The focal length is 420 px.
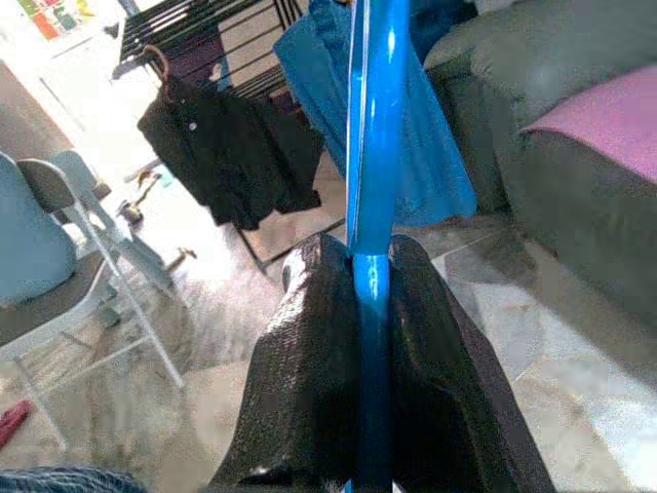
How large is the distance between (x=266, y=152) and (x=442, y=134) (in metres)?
0.380

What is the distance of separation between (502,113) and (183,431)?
105.4 cm

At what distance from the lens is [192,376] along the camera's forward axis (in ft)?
3.888

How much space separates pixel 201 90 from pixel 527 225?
0.779 m

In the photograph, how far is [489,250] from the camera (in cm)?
110.8

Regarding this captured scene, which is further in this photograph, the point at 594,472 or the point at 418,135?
the point at 418,135

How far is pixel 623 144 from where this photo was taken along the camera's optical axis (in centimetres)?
59.2

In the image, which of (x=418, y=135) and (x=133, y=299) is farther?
(x=133, y=299)

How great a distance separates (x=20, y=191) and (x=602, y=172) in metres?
1.295

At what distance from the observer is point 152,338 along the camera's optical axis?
3.790ft

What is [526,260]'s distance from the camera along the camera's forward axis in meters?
1.035

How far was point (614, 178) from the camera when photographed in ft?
1.945

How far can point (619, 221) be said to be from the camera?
609 millimetres

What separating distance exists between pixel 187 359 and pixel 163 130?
687mm

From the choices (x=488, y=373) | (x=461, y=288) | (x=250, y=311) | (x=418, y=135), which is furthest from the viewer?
(x=250, y=311)

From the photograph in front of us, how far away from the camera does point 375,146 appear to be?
73 mm

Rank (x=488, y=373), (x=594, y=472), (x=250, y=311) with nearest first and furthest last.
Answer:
(x=488, y=373) → (x=594, y=472) → (x=250, y=311)

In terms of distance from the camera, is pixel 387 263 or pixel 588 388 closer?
pixel 387 263

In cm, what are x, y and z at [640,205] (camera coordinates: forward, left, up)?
(56.9, -42.7, 5.2)

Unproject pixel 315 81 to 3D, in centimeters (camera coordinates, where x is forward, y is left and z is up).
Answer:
(97.0, 3.3, 38.0)

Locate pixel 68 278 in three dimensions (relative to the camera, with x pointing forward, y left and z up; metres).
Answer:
(1.145, 0.726, -0.098)

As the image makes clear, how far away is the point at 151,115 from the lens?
35.72 inches
